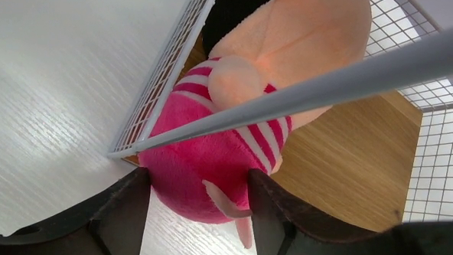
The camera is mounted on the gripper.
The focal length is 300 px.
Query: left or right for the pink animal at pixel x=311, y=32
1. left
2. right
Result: 2. right
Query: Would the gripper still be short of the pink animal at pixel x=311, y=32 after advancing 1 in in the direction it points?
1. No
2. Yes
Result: 2. Yes
